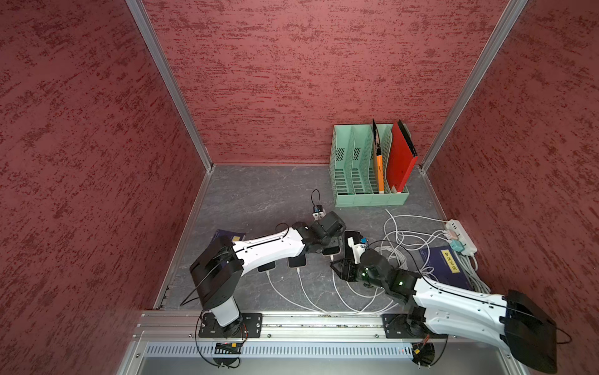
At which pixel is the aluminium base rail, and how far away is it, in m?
(159, 345), 0.718 m
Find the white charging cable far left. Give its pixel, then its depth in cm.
(276, 290), 82.7 cm
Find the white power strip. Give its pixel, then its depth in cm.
(469, 248), 90.1 cm
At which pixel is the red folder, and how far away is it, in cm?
(403, 162), 86.6 cm
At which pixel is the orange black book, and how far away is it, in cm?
(378, 162), 86.4 cm
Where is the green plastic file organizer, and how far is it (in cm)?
(353, 180), 115.6 cm
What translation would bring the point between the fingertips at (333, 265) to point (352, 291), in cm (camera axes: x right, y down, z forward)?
6.7, 9.9, 1.4
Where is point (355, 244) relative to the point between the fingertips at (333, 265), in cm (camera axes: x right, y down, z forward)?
6.5, -8.8, -5.2
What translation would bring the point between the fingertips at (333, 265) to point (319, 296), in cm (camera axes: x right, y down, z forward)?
-5.1, 11.6, 1.1
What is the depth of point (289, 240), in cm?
55.7
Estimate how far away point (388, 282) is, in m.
0.620
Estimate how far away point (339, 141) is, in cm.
105.9
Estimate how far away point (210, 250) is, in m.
0.473
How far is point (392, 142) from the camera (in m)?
0.982
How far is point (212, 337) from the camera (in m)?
0.730
